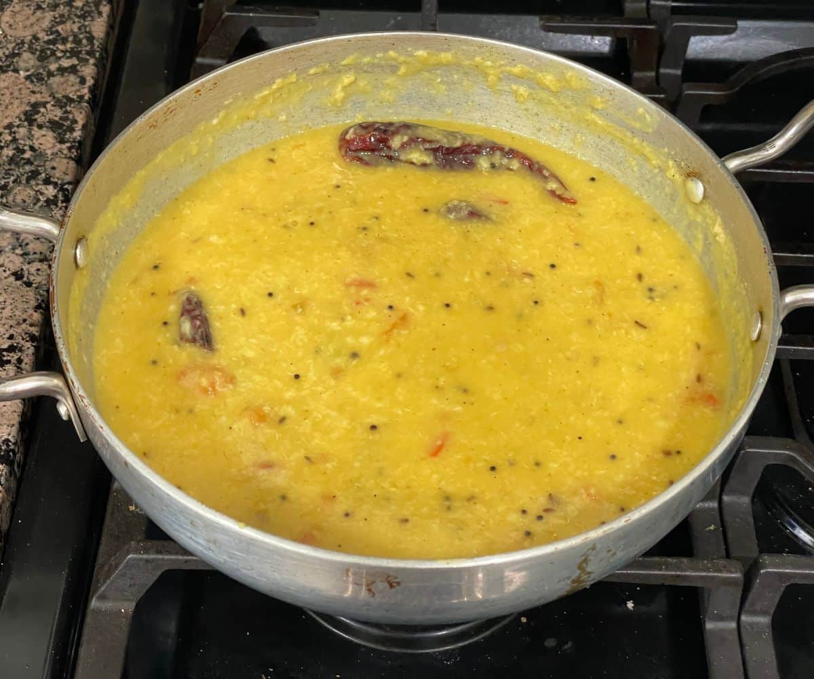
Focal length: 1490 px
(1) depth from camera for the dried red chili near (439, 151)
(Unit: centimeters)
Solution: 58.4
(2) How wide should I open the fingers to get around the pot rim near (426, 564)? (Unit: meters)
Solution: 0.201
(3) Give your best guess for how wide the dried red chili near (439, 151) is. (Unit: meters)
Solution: 0.014
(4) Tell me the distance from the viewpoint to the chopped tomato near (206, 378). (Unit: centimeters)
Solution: 50.7
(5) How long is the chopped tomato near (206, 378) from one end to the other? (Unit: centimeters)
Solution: 1.9
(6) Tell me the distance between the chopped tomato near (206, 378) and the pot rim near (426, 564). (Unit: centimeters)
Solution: 14.0
